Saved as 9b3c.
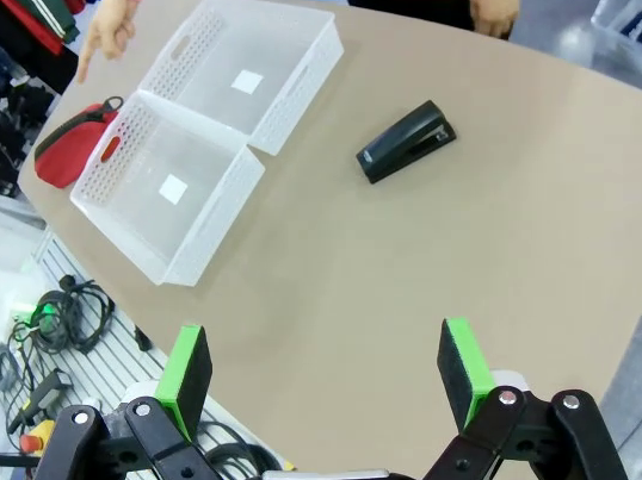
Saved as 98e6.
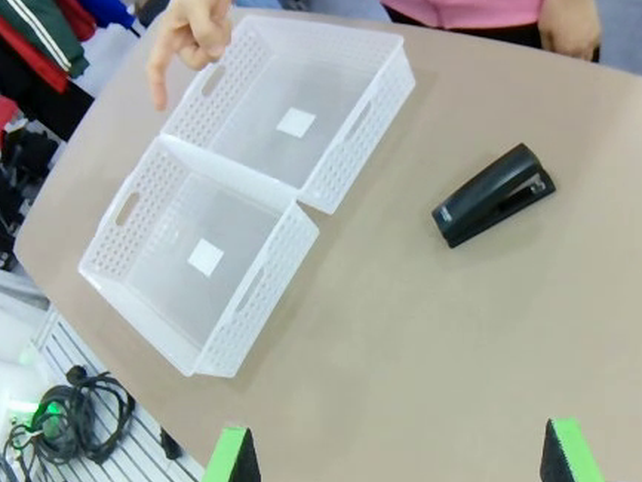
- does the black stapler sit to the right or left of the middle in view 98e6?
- right
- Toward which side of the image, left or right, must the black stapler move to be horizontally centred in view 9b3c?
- left
